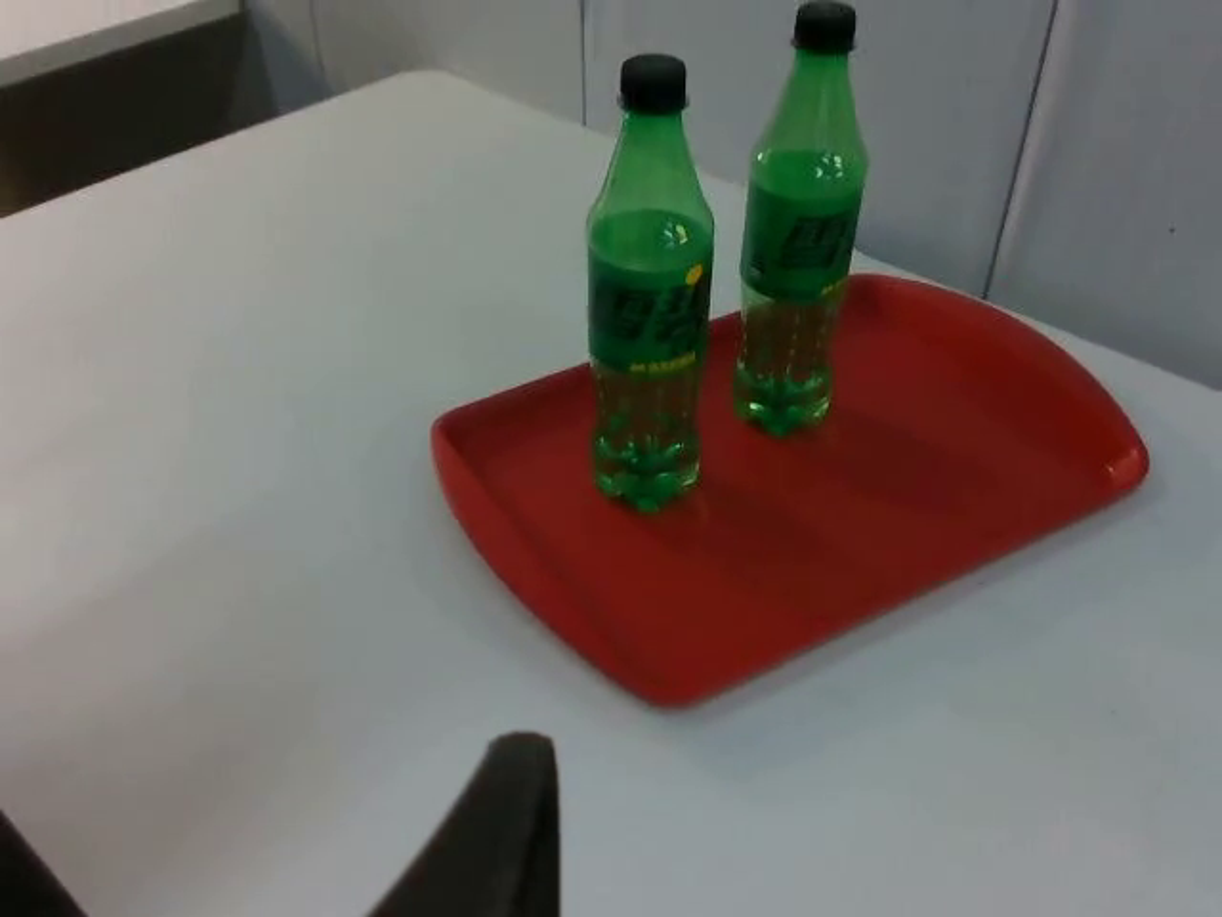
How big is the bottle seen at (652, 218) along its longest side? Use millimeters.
239
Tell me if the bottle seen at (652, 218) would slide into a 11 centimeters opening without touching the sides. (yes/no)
yes
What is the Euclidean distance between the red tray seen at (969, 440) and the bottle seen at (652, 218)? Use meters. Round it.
0.27
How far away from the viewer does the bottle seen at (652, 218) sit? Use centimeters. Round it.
55
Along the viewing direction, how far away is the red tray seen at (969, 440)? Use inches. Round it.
27
